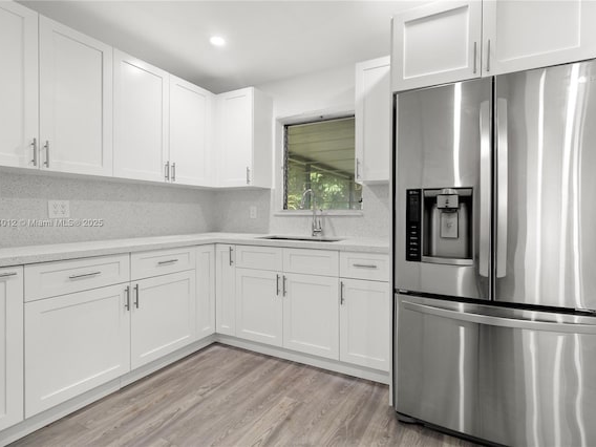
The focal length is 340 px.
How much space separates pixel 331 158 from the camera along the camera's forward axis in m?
3.16

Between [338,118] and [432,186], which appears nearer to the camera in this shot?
[432,186]

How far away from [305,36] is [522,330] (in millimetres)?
2358

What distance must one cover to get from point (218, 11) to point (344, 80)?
1.23 meters

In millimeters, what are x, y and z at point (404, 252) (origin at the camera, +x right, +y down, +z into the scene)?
(576, 156, 1806)

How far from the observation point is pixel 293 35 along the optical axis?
8.25 ft

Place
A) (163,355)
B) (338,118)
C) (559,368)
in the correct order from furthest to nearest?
1. (338,118)
2. (163,355)
3. (559,368)

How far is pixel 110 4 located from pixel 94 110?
67 cm

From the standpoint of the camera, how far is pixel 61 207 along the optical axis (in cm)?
242

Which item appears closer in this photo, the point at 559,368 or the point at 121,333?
the point at 559,368

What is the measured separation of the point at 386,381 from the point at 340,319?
500mm

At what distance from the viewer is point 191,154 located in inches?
121

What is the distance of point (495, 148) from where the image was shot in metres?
1.56

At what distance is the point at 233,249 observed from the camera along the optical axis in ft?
9.22

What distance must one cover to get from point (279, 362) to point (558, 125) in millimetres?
2280

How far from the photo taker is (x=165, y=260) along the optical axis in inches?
96.2

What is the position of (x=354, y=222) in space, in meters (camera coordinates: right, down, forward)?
(0.50, 0.00, 2.98)

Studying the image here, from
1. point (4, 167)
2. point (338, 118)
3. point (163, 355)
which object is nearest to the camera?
point (4, 167)

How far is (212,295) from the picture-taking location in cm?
288

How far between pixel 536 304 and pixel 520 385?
0.38 metres

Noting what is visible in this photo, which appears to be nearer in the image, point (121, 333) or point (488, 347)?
point (488, 347)

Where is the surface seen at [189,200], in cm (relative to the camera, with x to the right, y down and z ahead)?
(-112, -23, 348)

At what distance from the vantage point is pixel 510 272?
154cm
